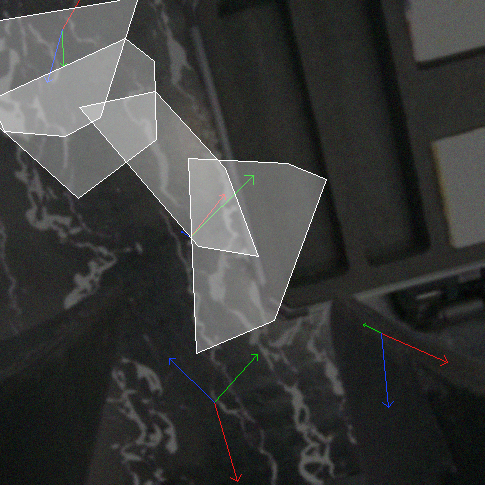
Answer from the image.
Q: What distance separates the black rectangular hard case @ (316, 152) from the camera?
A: 0.277 m
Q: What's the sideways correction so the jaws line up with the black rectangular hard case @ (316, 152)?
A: 0.056 m right
